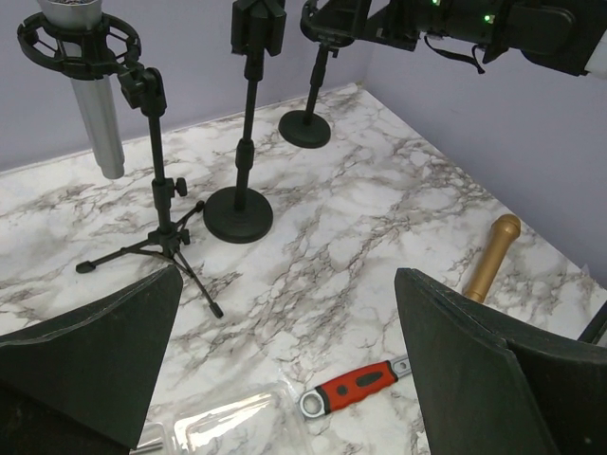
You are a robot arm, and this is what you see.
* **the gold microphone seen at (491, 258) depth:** 24.5 inches
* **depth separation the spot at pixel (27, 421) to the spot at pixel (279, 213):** 21.9 inches
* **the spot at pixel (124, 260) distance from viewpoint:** 20.1 inches
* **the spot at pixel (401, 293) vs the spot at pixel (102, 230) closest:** the spot at pixel (401, 293)
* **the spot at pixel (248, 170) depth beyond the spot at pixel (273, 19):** 6.9 inches
